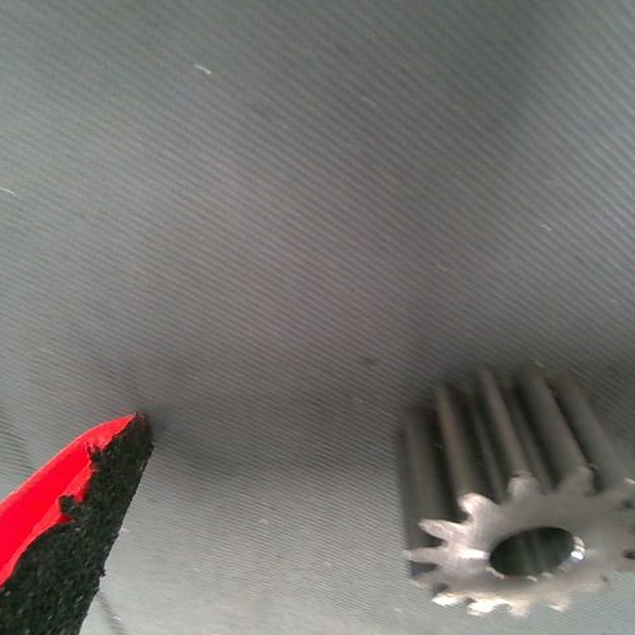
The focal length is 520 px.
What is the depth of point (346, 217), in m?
0.07
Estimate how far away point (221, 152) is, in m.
0.07
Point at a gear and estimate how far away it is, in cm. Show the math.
Position in the image: (551, 514)
Opposite edges: (407, 506), (629, 476)
Size in the image = √((629 - 407)² + (506 - 476)²) = 224 px
Real size ≈ 3.1 cm
Distance from the camera = focal length × real size / size in the image = 520 × 3.1 / 224 = 7.2 cm
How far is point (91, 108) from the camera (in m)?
0.07
